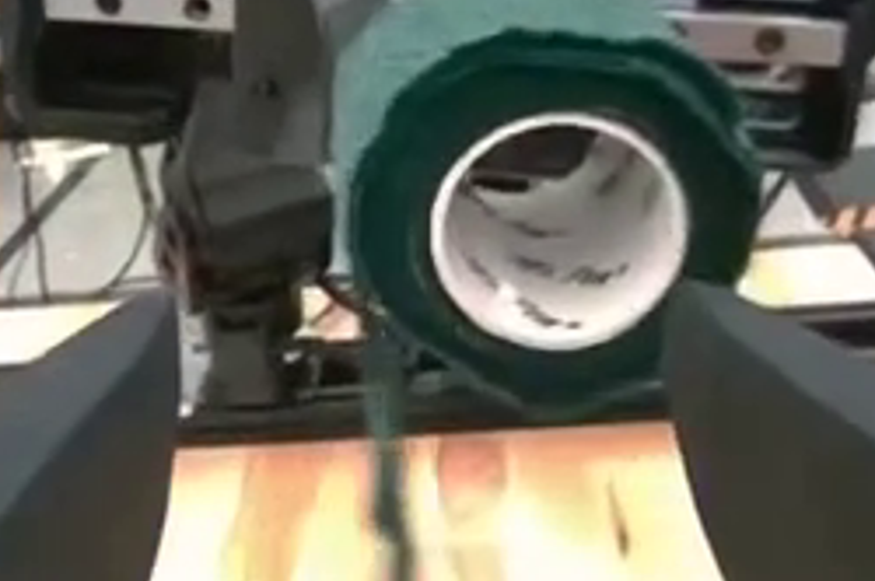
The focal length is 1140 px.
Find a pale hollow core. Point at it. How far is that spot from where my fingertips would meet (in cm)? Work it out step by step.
Where the fingertips would meet: pixel (440, 343), depth ≈ 11.0 cm
Pale hollow core: pixel (554, 250), depth ≈ 15.0 cm
Ahead = object depth - fingertip depth = 15.0 - 11.0 = 4.0 cm
Right of the fingertips ≈ 1.9 cm
Down from the fingertips ≈ -0.5 cm
Straight-line distance = √(ahead² + right² + down²) = √(4.0² + 1.9² + (-0.5)²) = 4.5 cm
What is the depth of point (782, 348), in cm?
8.9
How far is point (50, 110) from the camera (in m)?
0.259
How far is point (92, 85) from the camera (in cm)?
26.3
